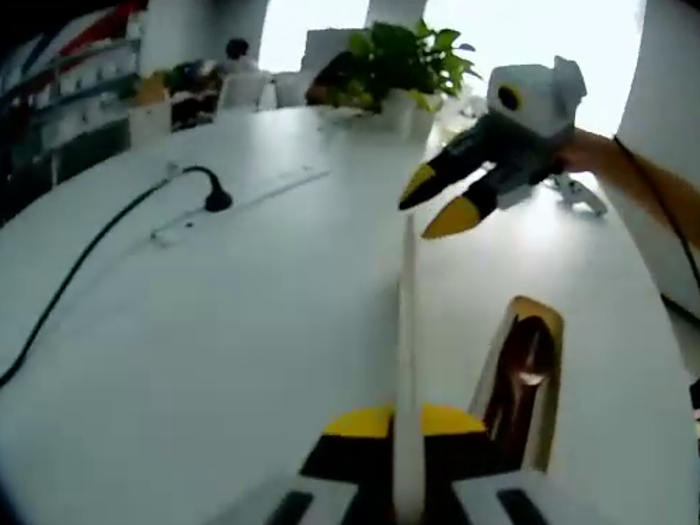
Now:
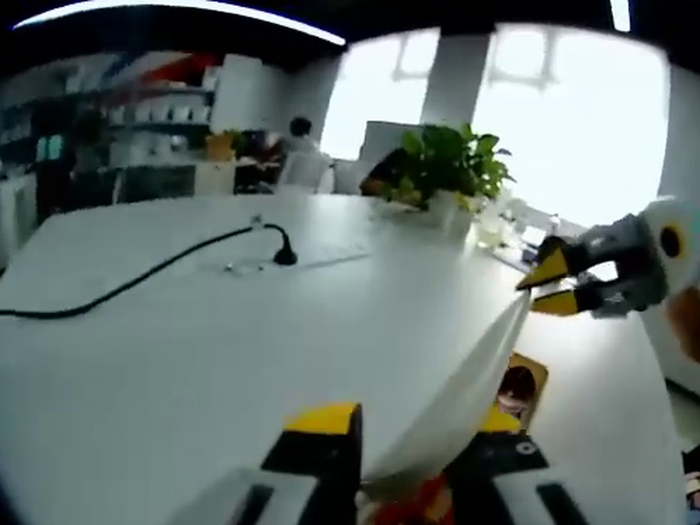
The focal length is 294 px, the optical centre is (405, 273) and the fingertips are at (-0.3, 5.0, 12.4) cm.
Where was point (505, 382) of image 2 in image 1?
[516, 339]
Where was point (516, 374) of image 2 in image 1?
[532, 334]
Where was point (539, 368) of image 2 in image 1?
[551, 314]
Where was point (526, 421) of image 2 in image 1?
[550, 391]
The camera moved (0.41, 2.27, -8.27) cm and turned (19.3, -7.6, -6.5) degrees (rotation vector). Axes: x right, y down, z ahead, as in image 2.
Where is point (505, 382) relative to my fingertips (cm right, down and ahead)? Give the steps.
Match in image 1: (516, 339)
Lens distortion: small
Without the rotation = (516, 339) rotated by (-19.3, 7.6, 6.5) degrees = (570, 484)
Shift in y = 484 - 382 = 102 px
Pixels from centre = 484 - 273 = 211 px
Depth = (focal length * move down - pixels from centre * move ahead) / shift = (294 * 2.27 - 211 * (-8.27)) / 102 = (667.38 - (-1744.97)) / 102 = 2412.35 / 102 = 23.7 cm
Right of the camera ~ 8.9 cm
Down from the camera ~ 9.6 cm
Offset = (right, down, depth) - fingertips = (8.9, 9.6, 23.7) - (-0.3, 5.0, 12.4) = (9.2, 4.6, 11.3) cm
If I closed now, would that point be between the fingertips? no
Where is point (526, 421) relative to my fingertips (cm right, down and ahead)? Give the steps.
Match in image 1: (550, 391)
Lens distortion: large, but it has little effect on this depth
Without the rotation = (550, 391) rotated by (-19.3, 7.6, 6.5) degrees = (623, 576)
Shift in y = 576 - 421 = 155 px
Pixels from centre = 576 - 273 = 303 px
Depth = (focal length * move down - pixels from centre * move ahead) / shift = (294 * 2.27 - 303 * (-8.27)) / 155 = (667.38 - (-2505.81)) / 155 = 3173.19 / 155 = 20.5 cm
Right of the camera ~ 10.0 cm
Down from the camera ~ 12.2 cm
Offset = (right, down, depth) - fingertips = (10.0, 12.2, 20.5) - (-0.3, 5.0, 12.4) = (10.3, 7.2, 8.1) cm
If I closed now, would that point be between the fingertips? no
